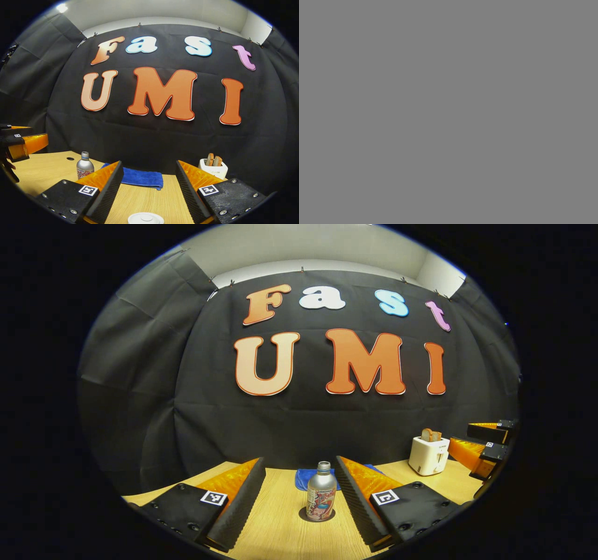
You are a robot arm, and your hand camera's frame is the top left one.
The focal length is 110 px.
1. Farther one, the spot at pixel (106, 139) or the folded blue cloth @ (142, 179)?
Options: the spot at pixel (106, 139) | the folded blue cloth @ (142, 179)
the spot at pixel (106, 139)
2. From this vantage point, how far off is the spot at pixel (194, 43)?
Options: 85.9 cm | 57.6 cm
57.6 cm
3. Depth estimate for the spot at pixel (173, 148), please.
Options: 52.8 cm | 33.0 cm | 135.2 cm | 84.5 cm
52.8 cm
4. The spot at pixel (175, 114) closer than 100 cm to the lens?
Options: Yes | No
Yes
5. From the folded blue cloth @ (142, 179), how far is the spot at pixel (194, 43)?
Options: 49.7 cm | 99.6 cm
99.6 cm
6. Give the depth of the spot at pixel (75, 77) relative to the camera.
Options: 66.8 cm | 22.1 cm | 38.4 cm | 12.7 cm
66.8 cm
